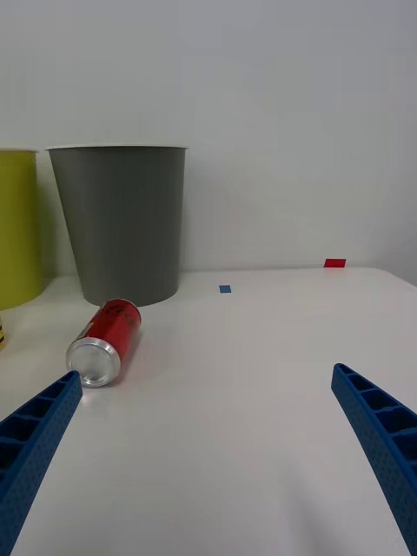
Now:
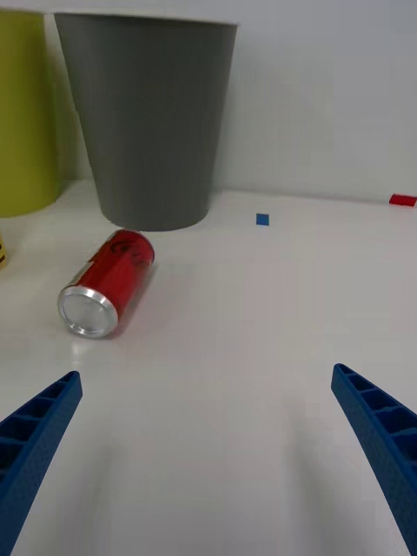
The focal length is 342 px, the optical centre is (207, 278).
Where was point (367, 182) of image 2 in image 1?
[303, 252]
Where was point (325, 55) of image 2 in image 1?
[251, 164]
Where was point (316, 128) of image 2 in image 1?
[255, 215]
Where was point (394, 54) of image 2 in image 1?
[300, 160]
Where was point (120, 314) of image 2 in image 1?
[121, 362]
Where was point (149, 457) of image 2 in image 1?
[166, 463]
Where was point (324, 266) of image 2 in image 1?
[282, 314]
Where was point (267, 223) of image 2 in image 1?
[229, 291]
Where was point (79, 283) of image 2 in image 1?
[86, 335]
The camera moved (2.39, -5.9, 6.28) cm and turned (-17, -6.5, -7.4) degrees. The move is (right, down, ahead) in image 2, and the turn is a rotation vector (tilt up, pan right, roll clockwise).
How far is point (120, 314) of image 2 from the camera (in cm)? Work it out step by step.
In image 1: (121, 362)
Lens distortion: small
Corrected for the turn = (121, 362) rotated by (17, 6.5, 7.4) degrees = (160, 250)
Disparity in y = 250 - 314 = -64 px
Pixels from centre = 250 - 278 = -28 px
Depth = (focal length * move down - pixels from centre * move ahead) / disparity = (342 * (-5.9) - (-28) * 6.28) / (-64) = (-2017.8 - (-175.84)) / (-64) = -1841.96 / (-64) = 28.8 cm
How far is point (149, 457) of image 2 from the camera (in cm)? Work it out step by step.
In image 1: (166, 463)
Lens distortion: small
Corrected for the turn = (166, 463) rotated by (17, 6.5, 7.4) degrees = (193, 343)
Disparity in y = 343 - 457 = -114 px
Pixels from centre = 343 - 278 = 65 px
Depth = (focal length * move down - pixels from centre * move ahead) / disparity = (342 * (-5.9) - 65 * 6.28) / (-114) = (-2017.8 - 408.2) / (-114) = -2426 / (-114) = 21.3 cm
